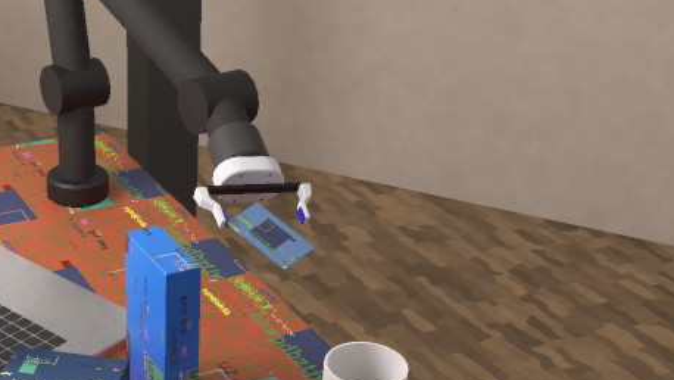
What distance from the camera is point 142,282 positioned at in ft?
3.644

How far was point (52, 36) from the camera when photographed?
1497 mm

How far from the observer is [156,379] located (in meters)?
1.123

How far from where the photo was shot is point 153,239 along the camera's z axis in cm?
111.5

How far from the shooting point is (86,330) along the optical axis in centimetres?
126.3

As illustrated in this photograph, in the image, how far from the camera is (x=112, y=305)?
131.7cm

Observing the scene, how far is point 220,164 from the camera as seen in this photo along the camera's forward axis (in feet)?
4.153
